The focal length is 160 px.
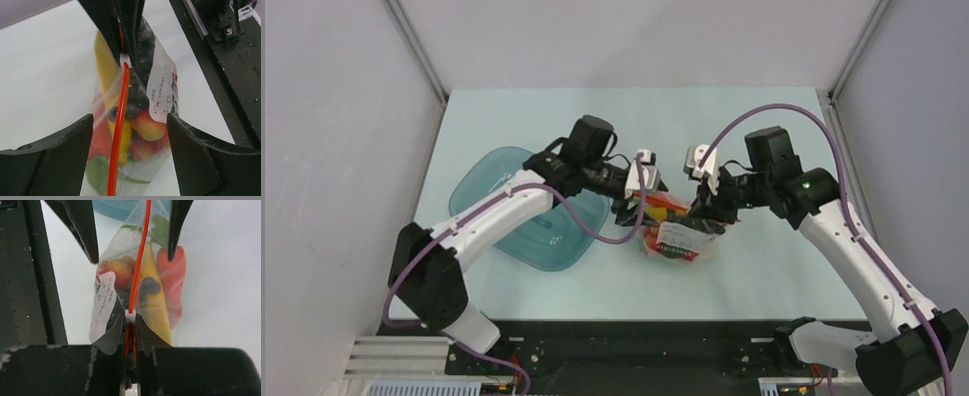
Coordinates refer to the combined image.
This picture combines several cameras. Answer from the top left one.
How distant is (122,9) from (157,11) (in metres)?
0.39

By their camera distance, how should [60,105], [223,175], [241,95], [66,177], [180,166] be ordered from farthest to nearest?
[60,105] → [241,95] → [180,166] → [66,177] → [223,175]

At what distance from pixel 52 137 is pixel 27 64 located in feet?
1.63

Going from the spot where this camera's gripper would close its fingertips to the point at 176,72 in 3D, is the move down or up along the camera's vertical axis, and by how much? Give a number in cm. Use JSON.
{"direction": "up", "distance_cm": 7.6}

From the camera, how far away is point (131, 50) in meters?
0.14

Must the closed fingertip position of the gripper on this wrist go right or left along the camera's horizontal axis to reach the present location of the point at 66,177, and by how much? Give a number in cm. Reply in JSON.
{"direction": "left", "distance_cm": 3.5}

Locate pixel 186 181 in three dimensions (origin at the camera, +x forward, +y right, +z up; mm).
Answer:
(99, 35, -53)

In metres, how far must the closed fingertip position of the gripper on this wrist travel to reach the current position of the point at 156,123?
0.05

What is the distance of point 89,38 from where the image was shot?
466mm

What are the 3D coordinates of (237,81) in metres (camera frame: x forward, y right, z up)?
(0.342, 0.232, 0.034)

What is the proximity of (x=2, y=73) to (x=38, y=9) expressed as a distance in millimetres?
286

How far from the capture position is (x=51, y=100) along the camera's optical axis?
0.42 metres

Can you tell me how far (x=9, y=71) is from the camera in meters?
0.49

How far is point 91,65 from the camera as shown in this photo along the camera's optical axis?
43.4 cm

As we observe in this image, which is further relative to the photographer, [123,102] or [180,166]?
[123,102]

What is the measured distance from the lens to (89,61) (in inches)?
17.31

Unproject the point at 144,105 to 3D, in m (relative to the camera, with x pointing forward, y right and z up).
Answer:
(0.184, 0.015, -0.009)

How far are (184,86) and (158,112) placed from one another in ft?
0.67

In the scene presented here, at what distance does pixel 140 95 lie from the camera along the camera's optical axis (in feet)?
0.60

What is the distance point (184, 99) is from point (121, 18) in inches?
10.85

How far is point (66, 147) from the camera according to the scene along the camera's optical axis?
3.48 inches

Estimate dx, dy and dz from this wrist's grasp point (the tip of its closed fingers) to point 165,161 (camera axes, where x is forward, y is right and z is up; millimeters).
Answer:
(171, 71, -114)

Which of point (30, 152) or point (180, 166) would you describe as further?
point (180, 166)

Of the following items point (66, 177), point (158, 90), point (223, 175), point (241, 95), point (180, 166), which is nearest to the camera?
point (223, 175)

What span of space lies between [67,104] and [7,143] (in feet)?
0.63

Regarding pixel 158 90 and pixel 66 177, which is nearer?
pixel 66 177

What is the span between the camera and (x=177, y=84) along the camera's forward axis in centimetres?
36.5
